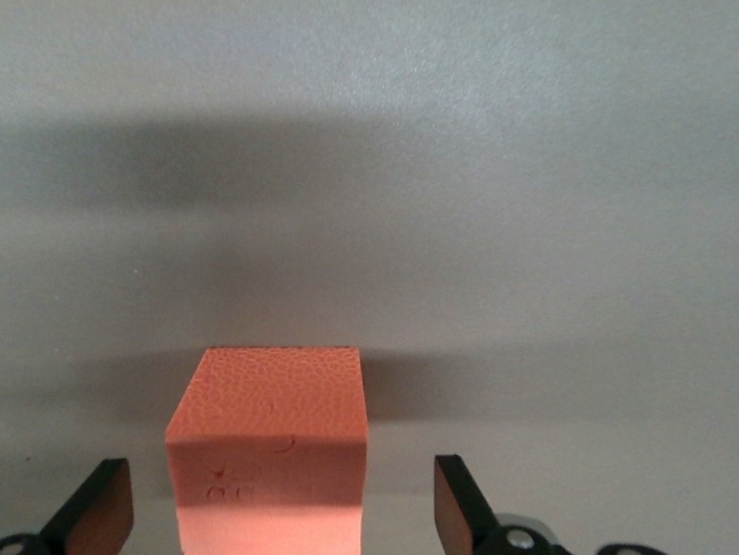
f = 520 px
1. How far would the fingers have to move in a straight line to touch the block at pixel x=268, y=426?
27 mm
